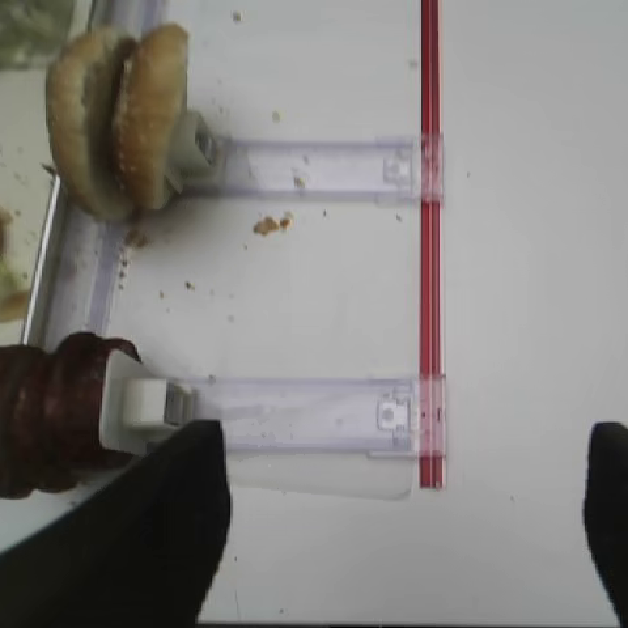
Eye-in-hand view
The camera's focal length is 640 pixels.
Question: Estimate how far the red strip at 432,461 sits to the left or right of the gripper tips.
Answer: For the red strip at 432,461: 1.2 centimeters to the right.

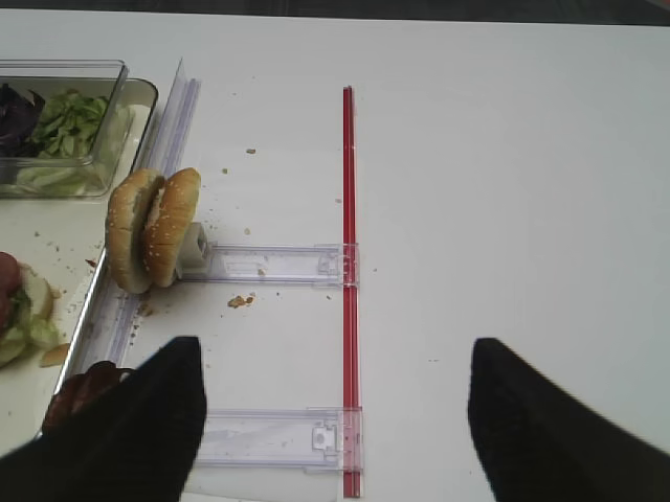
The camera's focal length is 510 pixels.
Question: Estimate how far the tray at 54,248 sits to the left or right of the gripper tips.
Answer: For the tray at 54,248: 22.2 centimeters to the left.

